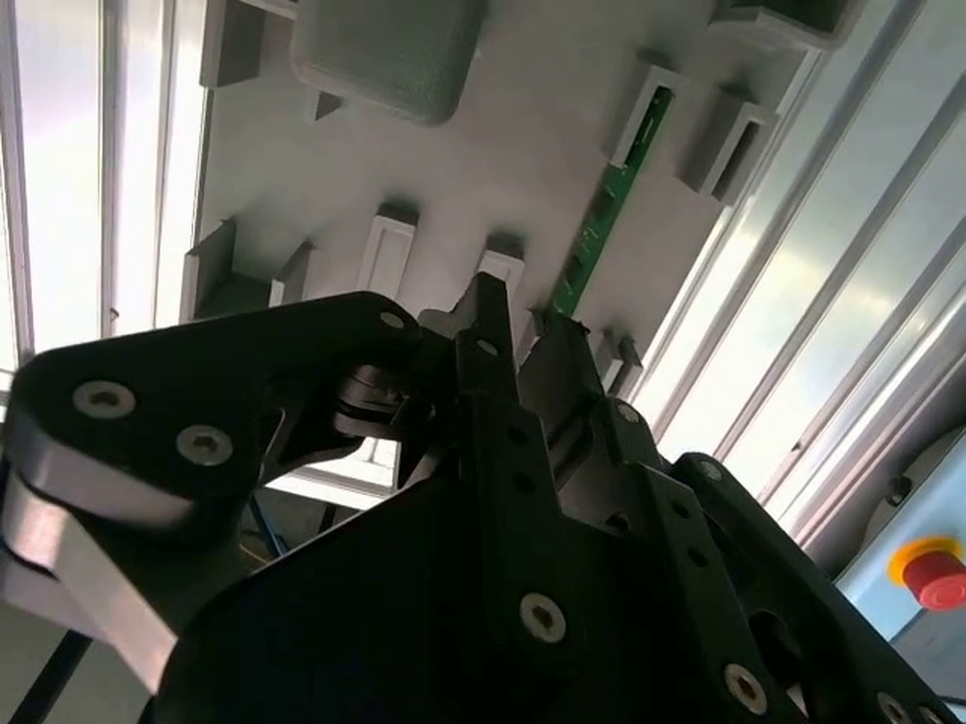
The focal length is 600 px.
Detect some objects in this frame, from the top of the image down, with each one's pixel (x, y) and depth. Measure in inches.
1. green circuit board: [616, 183], 8.9 in
2. red emergency stop button: [933, 570], 11.5 in

